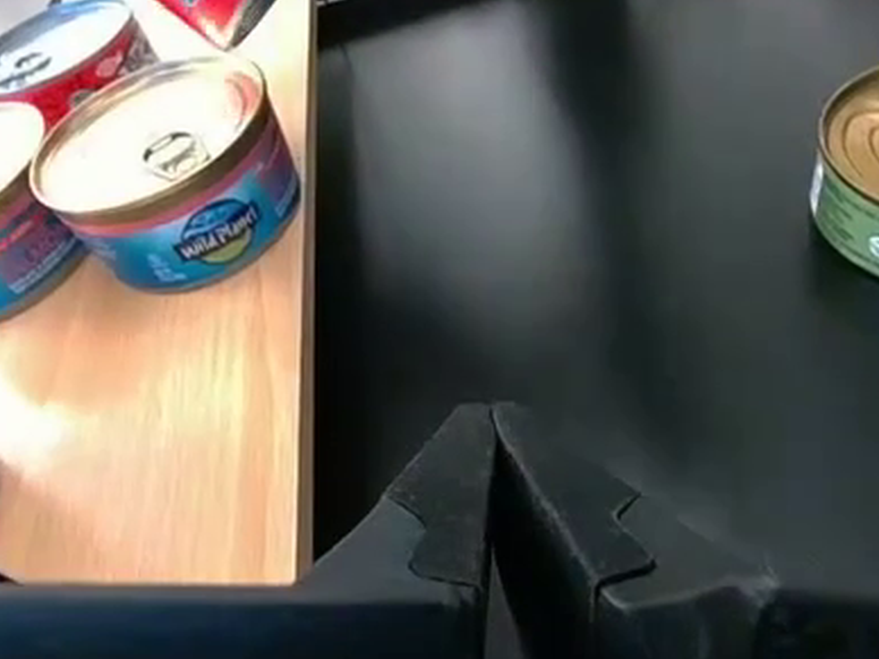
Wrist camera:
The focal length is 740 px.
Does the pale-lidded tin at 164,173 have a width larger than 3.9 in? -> no
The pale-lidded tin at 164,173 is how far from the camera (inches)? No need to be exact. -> about 9 in
